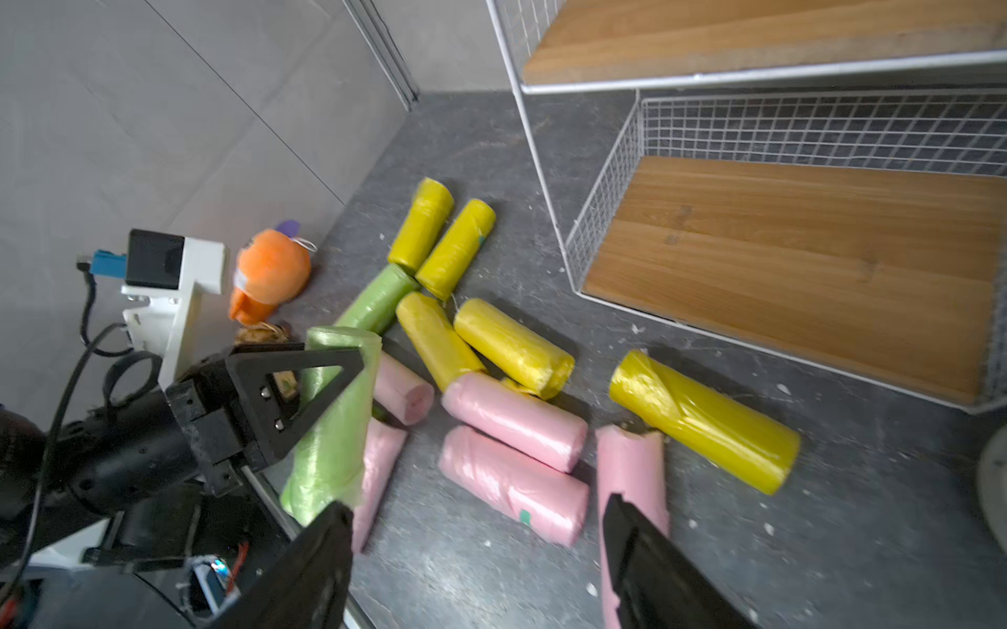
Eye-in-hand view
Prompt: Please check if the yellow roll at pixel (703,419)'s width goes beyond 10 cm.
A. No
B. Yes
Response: A. No

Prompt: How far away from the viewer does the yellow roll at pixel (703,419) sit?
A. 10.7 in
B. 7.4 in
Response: A. 10.7 in

